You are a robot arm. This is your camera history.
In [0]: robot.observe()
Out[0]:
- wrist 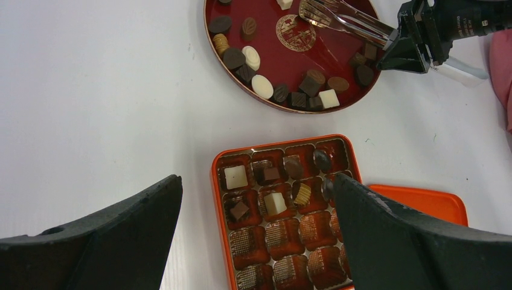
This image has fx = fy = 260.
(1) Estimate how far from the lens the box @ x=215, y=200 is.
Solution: 0.303 m
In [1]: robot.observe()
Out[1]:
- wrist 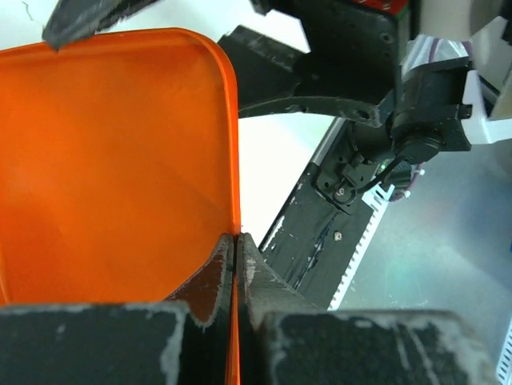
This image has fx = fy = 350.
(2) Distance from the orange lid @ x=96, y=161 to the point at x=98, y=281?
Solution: 0.063 m
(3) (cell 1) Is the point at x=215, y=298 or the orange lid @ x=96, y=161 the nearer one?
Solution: the point at x=215, y=298
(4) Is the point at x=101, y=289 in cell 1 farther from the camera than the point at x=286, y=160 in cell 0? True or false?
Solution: false
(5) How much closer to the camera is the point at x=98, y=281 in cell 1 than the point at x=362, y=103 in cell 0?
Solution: 0.254 m
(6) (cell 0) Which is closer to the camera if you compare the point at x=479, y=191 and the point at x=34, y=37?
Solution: the point at x=34, y=37
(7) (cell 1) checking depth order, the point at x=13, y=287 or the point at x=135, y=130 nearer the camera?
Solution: the point at x=135, y=130
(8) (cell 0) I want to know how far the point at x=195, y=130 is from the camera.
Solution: 0.356 m
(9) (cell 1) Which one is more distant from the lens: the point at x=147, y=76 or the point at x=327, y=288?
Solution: the point at x=327, y=288
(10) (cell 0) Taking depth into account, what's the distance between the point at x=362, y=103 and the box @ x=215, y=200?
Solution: 0.288 m
